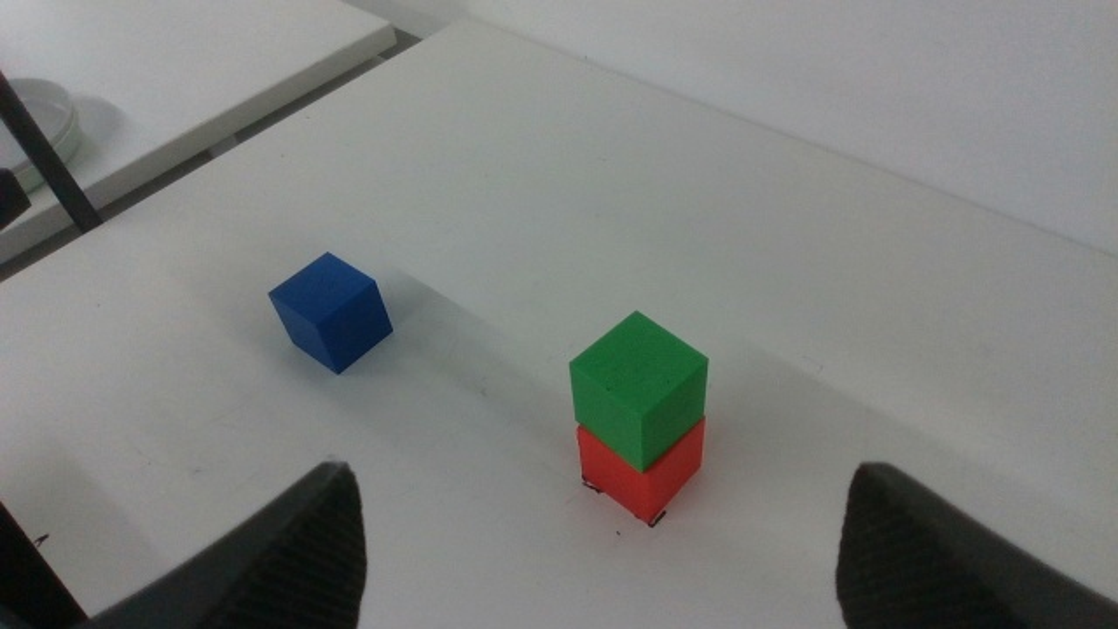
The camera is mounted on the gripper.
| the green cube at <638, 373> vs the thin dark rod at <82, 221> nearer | the green cube |
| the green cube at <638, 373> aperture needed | 6.7 centimetres |
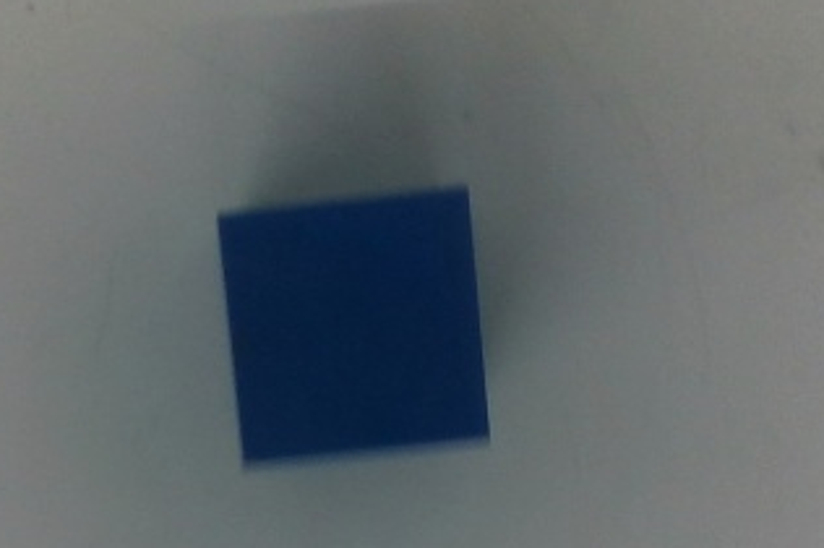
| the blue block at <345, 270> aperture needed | 4.9 centimetres |
